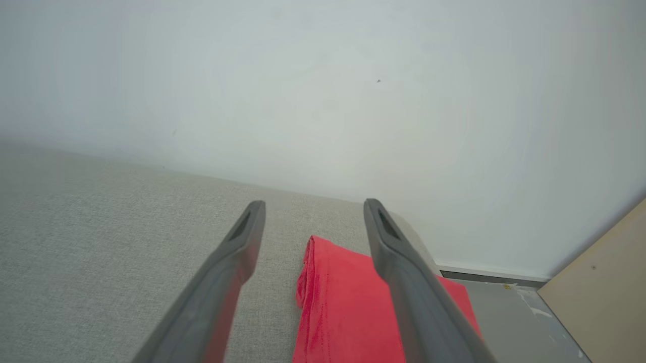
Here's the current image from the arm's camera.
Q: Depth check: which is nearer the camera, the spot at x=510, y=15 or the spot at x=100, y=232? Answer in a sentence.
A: The spot at x=100, y=232 is closer.
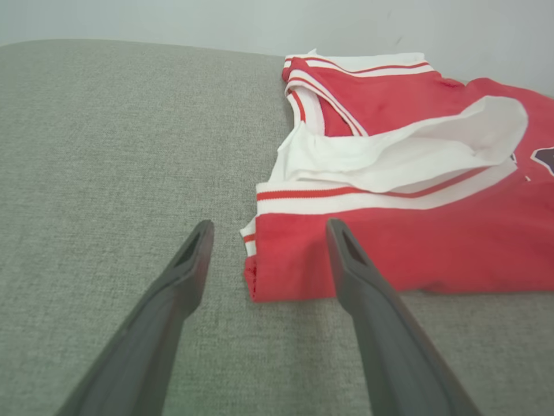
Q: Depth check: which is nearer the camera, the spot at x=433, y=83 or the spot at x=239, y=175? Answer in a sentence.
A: The spot at x=239, y=175 is closer.
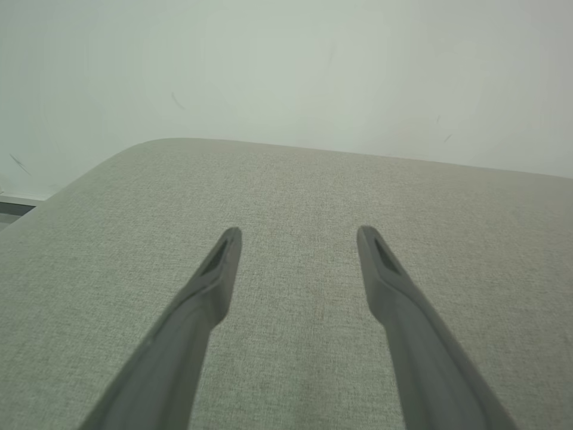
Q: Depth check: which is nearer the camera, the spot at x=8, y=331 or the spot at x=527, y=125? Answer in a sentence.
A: The spot at x=8, y=331 is closer.
